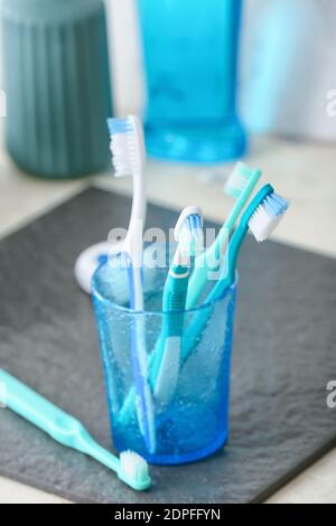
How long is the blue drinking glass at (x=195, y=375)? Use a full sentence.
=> Measured end to end, the blue drinking glass at (x=195, y=375) is approximately 11.6cm.
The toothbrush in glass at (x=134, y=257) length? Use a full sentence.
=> Along its longest axis, the toothbrush in glass at (x=134, y=257) measures 18.7cm.
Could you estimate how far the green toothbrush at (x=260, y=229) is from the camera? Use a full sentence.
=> Measured from the camera, the green toothbrush at (x=260, y=229) is 98.1cm away.
